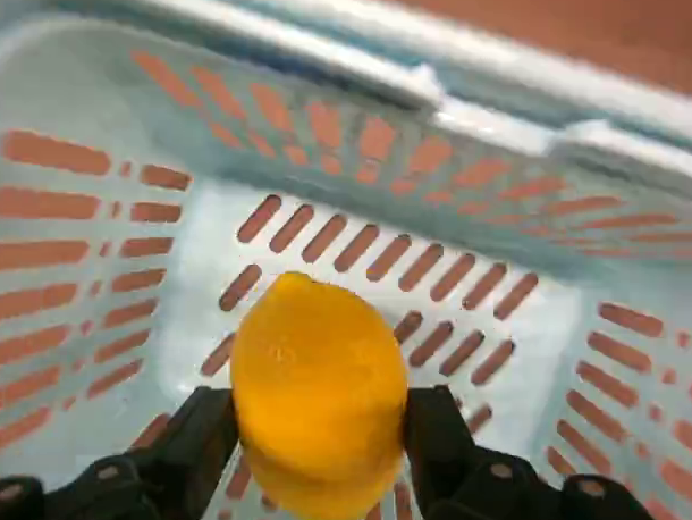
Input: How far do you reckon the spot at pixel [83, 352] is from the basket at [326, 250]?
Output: 144 millimeters
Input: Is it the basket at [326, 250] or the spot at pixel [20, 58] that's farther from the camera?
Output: The basket at [326, 250]
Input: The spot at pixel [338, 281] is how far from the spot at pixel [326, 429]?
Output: 165 millimeters
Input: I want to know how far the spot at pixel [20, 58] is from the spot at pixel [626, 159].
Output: 165 millimeters
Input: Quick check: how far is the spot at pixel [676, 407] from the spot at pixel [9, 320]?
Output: 281 millimeters
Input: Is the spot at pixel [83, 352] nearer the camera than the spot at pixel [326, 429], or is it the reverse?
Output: The spot at pixel [326, 429]
